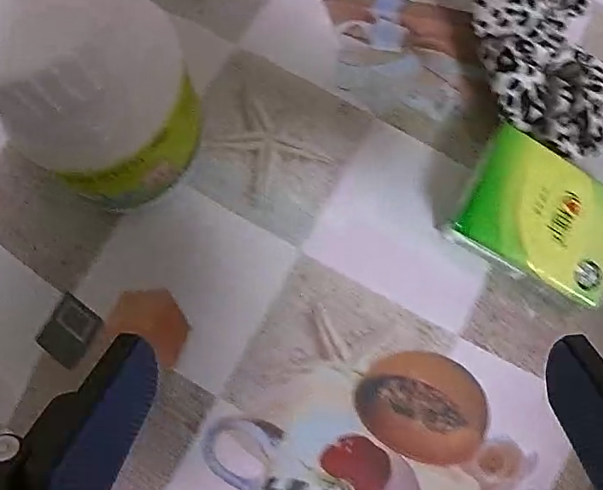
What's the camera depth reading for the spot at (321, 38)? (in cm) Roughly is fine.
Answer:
21
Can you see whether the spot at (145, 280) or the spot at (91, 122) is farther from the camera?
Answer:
spot at (145, 280)
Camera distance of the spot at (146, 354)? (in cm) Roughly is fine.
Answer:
11
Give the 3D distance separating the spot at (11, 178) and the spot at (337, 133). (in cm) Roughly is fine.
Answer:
14
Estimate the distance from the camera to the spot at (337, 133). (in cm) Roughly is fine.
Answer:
20
